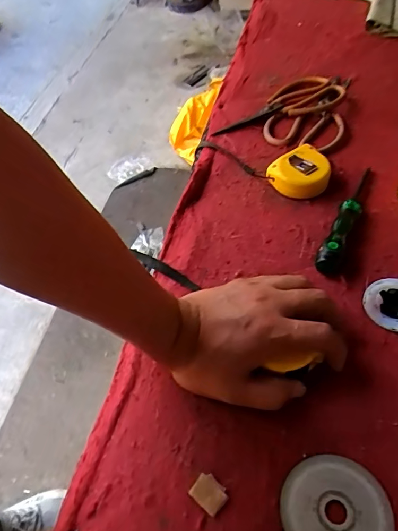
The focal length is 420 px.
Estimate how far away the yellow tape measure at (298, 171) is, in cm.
52.9
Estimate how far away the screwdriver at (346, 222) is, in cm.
47.6
